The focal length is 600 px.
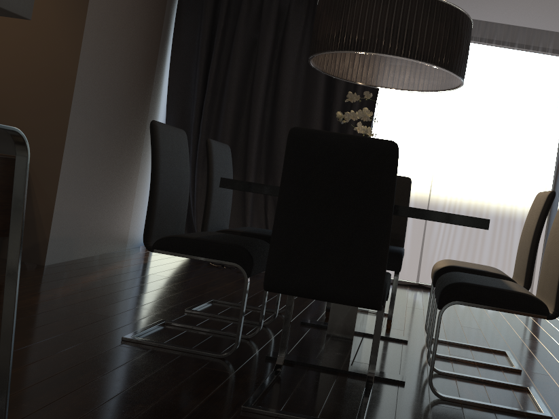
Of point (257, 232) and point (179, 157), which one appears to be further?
point (257, 232)

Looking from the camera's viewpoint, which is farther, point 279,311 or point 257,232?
point 279,311

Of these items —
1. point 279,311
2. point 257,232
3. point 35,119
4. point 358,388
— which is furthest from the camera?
point 35,119

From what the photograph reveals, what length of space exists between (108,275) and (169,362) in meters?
1.85

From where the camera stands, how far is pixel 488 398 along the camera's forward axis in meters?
2.49

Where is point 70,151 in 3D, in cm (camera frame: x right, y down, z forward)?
(-140, -40, 429)

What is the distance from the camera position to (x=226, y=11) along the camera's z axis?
562cm

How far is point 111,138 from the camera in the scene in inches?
191

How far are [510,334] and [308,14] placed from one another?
3405mm

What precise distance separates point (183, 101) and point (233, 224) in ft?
4.21

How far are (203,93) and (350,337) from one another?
366 centimetres

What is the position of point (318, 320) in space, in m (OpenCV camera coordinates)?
(0.24, 0.67, 3.63)

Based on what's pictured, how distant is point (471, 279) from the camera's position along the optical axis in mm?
2516

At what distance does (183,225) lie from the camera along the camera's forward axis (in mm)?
3036

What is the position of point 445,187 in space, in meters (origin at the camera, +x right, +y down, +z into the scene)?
(1.58, -0.21, 5.56)

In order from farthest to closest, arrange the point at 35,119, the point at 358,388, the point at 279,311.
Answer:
the point at 35,119, the point at 279,311, the point at 358,388

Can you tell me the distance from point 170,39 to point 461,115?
2825mm

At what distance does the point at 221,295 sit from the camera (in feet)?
13.1

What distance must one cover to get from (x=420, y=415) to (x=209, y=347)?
3.34 ft

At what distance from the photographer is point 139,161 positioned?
5502 mm

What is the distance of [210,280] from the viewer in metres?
4.54

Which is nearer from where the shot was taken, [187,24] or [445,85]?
[445,85]

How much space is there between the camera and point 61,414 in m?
1.88
